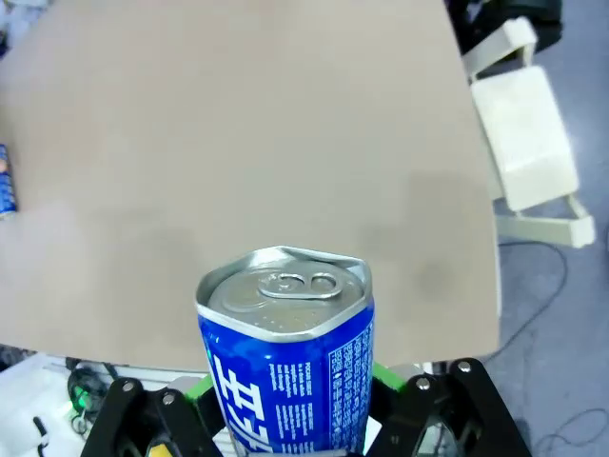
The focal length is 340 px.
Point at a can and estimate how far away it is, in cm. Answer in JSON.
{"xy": [286, 313], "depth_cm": 8.8}
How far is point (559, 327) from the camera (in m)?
1.102
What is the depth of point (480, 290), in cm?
29.7
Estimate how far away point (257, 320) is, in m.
0.085
